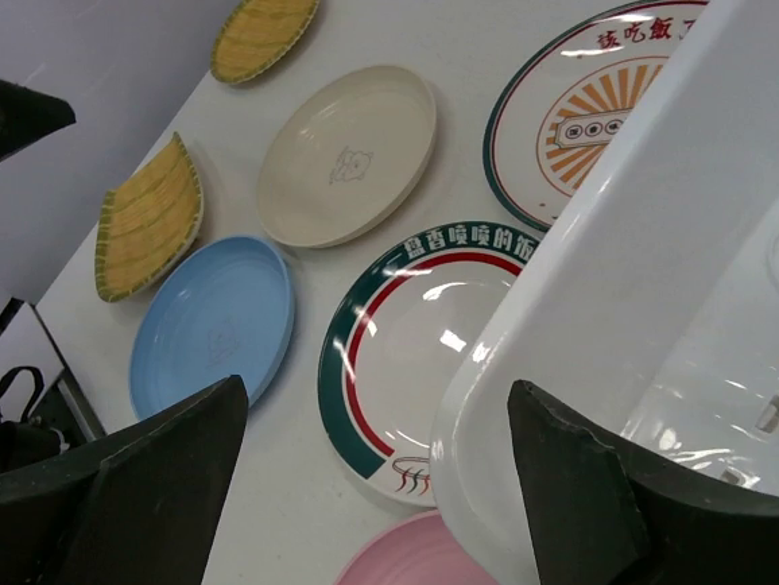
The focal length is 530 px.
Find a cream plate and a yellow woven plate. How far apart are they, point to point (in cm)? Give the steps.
Cream plate: pixel (352, 151), depth: about 50.6 cm
Yellow woven plate: pixel (151, 216), depth: about 63.8 cm
Offset in the image plane: about 25.8 cm
Depth offset = 63.8 - 50.6 = 13.2 cm
Straight-line distance = sqrt(offset in the image plane^2 + depth offset^2) = sqrt(25.8^2 + 13.2^2) = 29.0 cm
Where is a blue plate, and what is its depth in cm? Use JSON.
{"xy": [217, 322], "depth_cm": 50.7}
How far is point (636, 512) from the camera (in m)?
0.070
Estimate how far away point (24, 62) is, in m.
0.633
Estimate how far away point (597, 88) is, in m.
0.391
